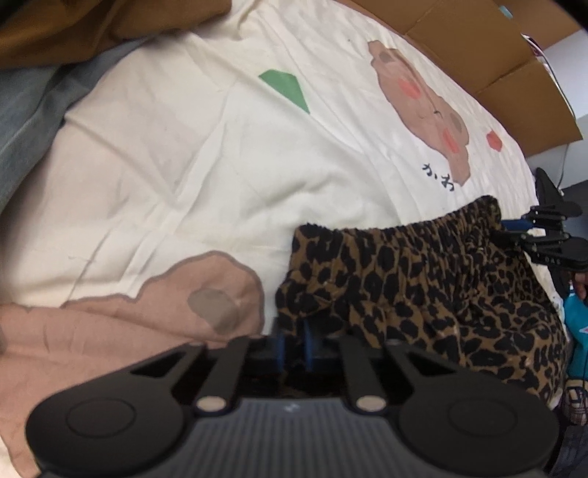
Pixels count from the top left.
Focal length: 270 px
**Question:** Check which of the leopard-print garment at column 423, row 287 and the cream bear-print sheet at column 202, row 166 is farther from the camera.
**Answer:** I'd go with the leopard-print garment.

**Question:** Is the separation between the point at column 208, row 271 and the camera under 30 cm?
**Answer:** yes

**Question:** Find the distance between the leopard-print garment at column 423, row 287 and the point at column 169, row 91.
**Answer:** That's roughly 26 cm.

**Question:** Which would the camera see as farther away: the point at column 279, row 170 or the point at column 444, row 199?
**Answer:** The point at column 444, row 199, I'd say.

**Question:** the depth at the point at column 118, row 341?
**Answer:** 13 cm, roughly.

